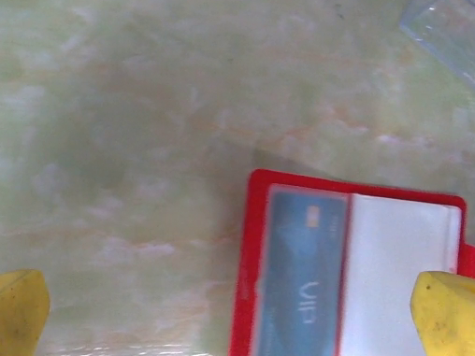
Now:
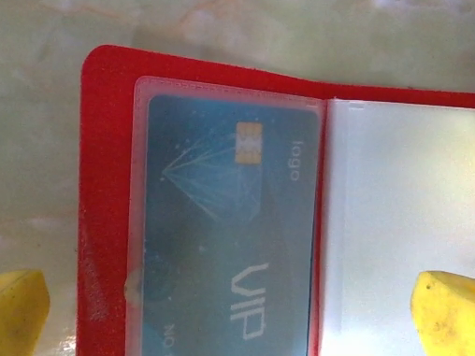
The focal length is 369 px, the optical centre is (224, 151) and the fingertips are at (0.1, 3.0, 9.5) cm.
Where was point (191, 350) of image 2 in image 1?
[280, 323]
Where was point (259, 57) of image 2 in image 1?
[317, 164]
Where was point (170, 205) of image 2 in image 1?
[278, 246]
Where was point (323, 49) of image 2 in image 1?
[351, 162]
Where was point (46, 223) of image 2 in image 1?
[199, 243]
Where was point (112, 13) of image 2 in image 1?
[246, 132]
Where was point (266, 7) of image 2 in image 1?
[323, 136]
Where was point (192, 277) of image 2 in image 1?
[284, 284]
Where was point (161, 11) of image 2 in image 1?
[270, 133]
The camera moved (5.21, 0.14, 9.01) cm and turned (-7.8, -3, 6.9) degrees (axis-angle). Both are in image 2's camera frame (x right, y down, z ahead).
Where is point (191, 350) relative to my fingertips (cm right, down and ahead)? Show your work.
In image 1: (280, 323)
Lens distortion: small
Corrected for the turn = (280, 323) rotated by (7.8, 3, -6.9) degrees = (313, 258)
Parallax in x = 313 - 191 = 122 px
Pixels from centre = 313 - 224 = 89 px
Depth = (focal length · move right - pixels from centre · move ahead) / parallax = (369 · 5.21 - 89 · 9.01) / 122 = (1922.49 - 801.89) / 122 = 1120.6 / 122 = 9.2 cm
Right of the camera = (x - centre x) · depth / focal length = (191 - 224) · 9.2 / 369 = -0.8 cm
Down from the camera = (y - centre y) · depth / focal length = (350 - 151) · 9.2 / 369 = 5.0 cm
From the fingertips = (right, down, depth) - fingertips = (-0.8, 5.0, 9.2) - (0.1, 3.0, 9.5) = (-0.9, 2.0, -0.3) cm
Would the fingertips close on that exact spot? maybe
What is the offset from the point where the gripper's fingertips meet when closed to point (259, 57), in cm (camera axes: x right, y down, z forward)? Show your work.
In image 1: (317, 164)
Lens distortion: small
Corrected for the turn = (317, 164) rotated by (7.8, 3, -6.9) degrees = (336, 101)
Parallax in x = 336 - 259 = 77 px
Pixels from centre = 336 - 224 = 112 px
Depth = (focal length · move right - pixels from centre · move ahead) / parallax = (369 · 5.21 - 112 · 9.01) / 77 = (1922.49 - 1009.12) / 77 = 913.37 / 77 = 11.9 cm
Right of the camera = (x - centre x) · depth / focal length = (259 - 224) · 11.9 / 369 = 1.1 cm
Down from the camera = (y - centre y) · depth / focal length = (57 - 151) · 11.9 / 369 = -3.0 cm
From the fingertips = (right, down, depth) - fingertips = (1.1, -3.0, 11.9) - (0.1, 3.0, 9.5) = (1.0, -6.0, 2.4) cm
Would the fingertips close on that exact spot? no
